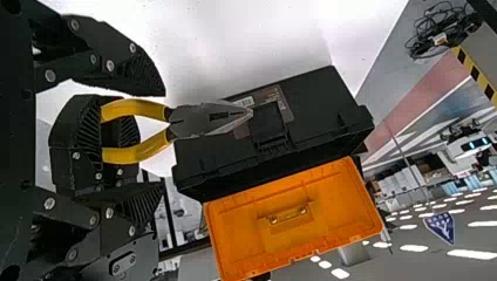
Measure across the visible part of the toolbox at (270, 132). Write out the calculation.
Physical size ≈ 32.5 cm
Edge pixels: (177, 163), (356, 104)
Size in the image = √((356 − 177)² + (163 − 104)²) = 188 px
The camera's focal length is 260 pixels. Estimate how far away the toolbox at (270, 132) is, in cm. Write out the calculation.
Depth = focal length × physical size / size in the image = 260 × 32.5 / 188 = 44.9 cm
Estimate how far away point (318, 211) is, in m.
0.583
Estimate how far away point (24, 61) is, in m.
0.084
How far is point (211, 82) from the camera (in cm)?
42.8
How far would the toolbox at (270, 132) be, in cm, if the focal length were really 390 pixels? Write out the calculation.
Depth = focal length × physical size / size in the image = 390 × 32.5 / 188 = 67.4 cm
